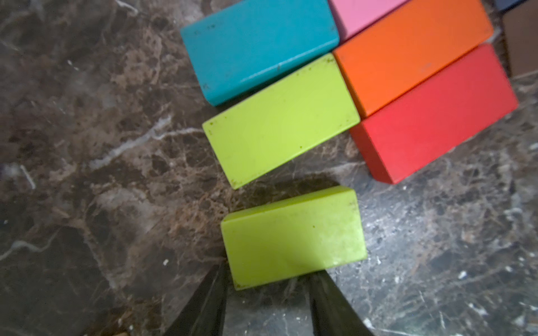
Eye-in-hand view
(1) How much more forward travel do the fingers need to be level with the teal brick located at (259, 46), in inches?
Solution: 1.0 in
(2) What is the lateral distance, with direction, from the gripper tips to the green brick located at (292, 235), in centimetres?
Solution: Right 1.1 cm
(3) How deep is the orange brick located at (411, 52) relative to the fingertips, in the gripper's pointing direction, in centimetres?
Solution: 2.6 cm
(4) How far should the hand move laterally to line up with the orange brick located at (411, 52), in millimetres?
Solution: Right 59 mm
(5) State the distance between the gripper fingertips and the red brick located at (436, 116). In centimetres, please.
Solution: 10.1 cm
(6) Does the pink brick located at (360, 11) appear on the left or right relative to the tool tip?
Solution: Right
